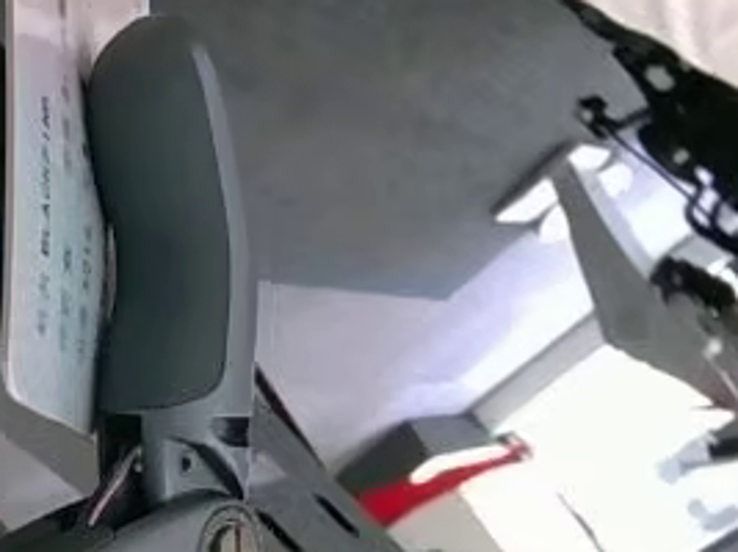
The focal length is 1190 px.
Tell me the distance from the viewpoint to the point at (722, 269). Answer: 1.94 metres
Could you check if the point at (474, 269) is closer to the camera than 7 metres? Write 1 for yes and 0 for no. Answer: 1
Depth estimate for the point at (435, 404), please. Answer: 5.17 metres
